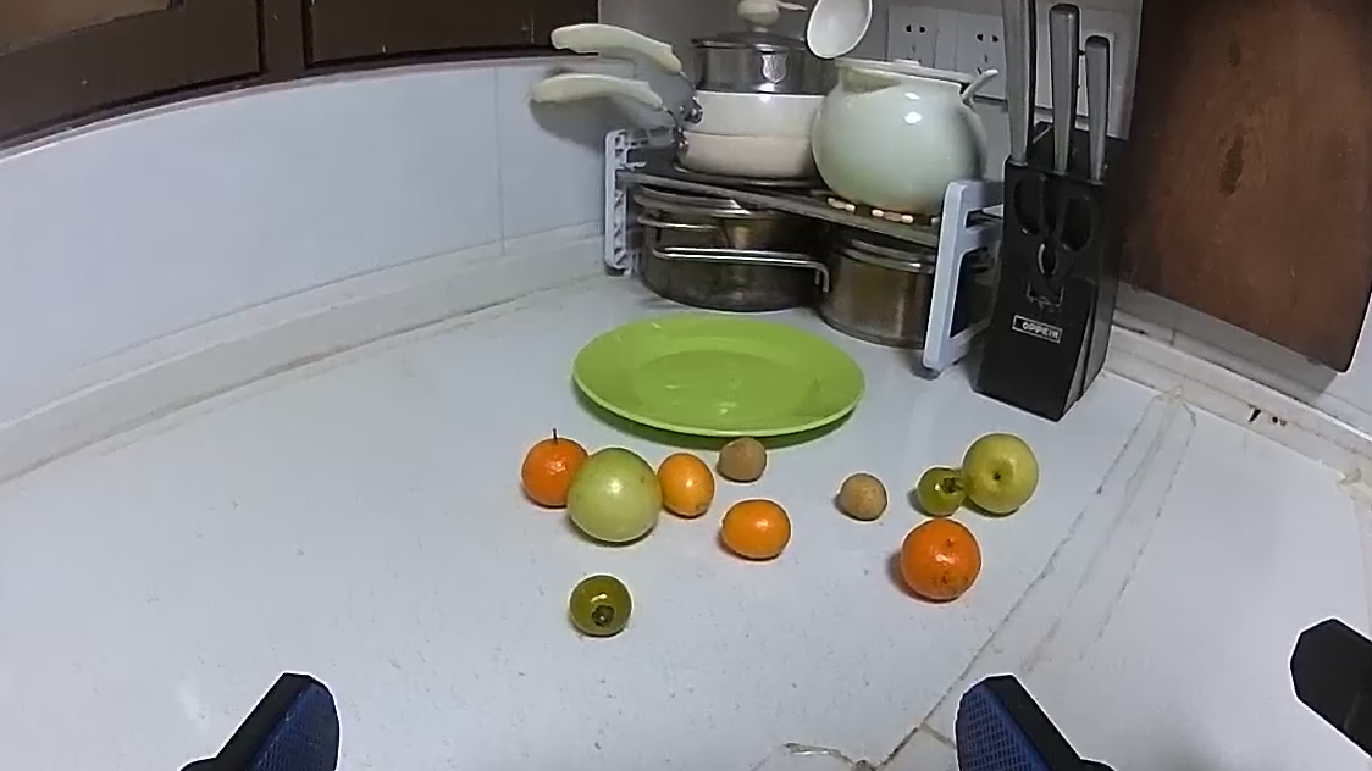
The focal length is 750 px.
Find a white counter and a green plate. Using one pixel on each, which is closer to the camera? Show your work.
White counter: pixel (193, 616), depth ≈ 34.1 cm
Green plate: pixel (718, 378), depth ≈ 58.9 cm
Comparison: 34.1 < 58.9
Answer: white counter
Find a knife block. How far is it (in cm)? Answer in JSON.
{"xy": [1047, 342], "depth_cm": 53.4}
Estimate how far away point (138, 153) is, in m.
0.457
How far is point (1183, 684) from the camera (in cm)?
29.9
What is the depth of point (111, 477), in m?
0.453
